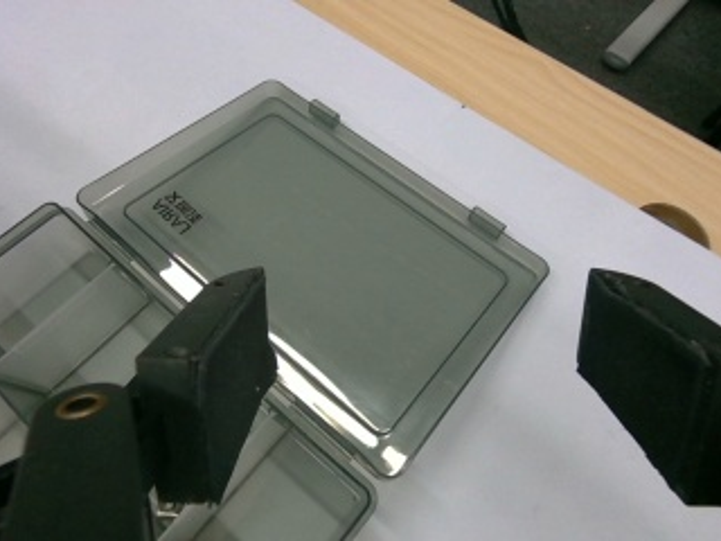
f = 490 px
How far off is pixel 532,145 from whoever took this picture? 318 mm, roughly.
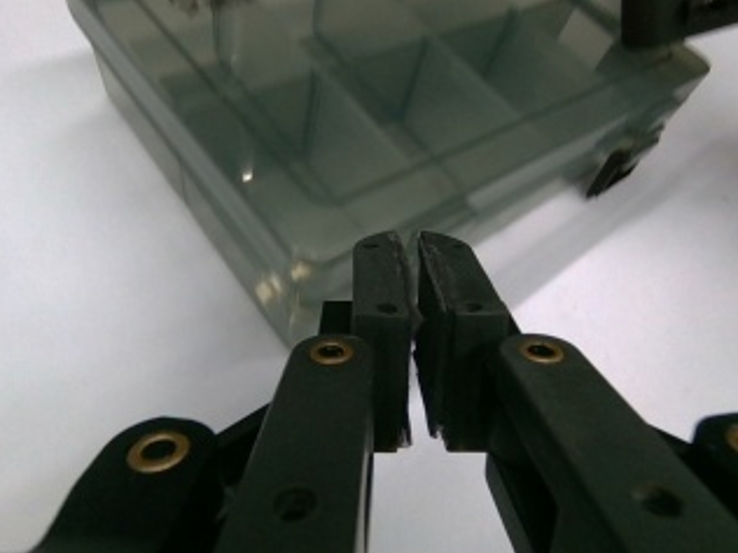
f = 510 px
How far off is pixel 143,141 from whoever took this picture? 176 mm, roughly.
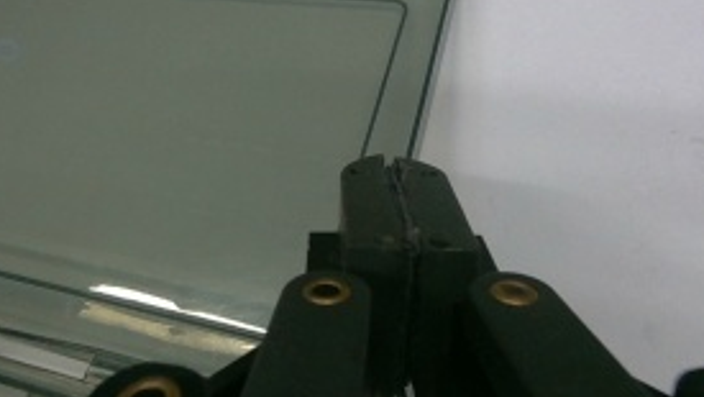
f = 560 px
How far off is pixel 34,277 from whoever took this picture? 137 mm, roughly.
